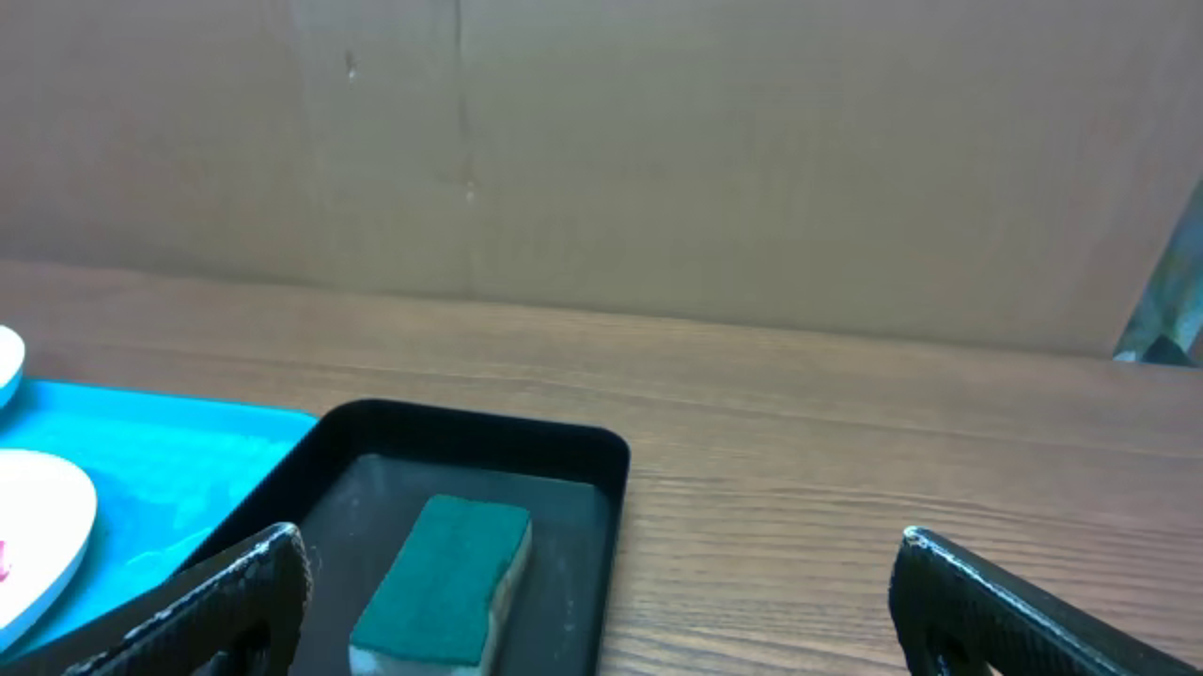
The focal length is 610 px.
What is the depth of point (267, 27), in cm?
53.0
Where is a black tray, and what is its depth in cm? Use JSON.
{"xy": [386, 453], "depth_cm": 39.4}
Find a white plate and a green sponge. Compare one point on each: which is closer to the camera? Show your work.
White plate: pixel (47, 491), depth ≈ 33.9 cm
Green sponge: pixel (433, 620), depth ≈ 25.5 cm
Compare the depths: 25.5 < 33.9
Answer: green sponge
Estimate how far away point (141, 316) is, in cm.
56.2
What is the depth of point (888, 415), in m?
0.48
